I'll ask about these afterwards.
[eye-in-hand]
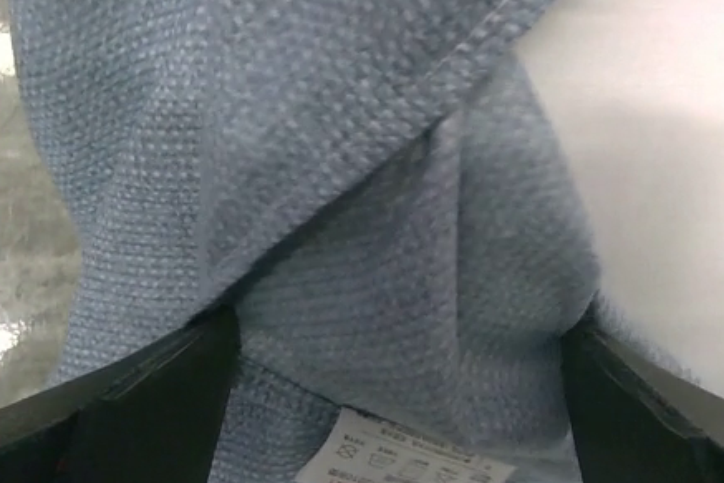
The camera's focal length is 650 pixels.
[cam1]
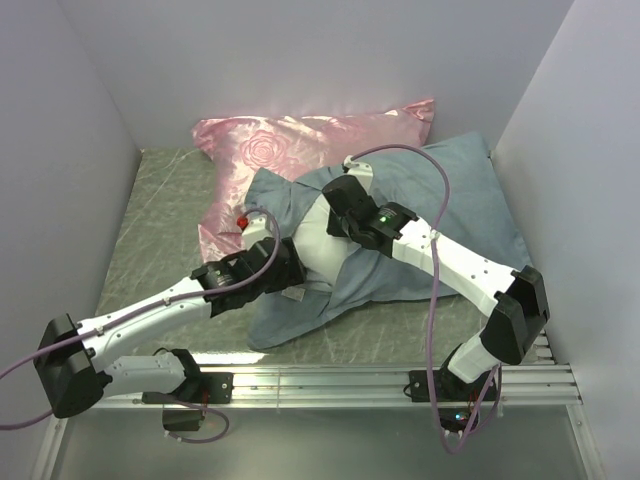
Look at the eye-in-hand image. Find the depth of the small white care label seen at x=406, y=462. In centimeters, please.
~16.1 centimetres

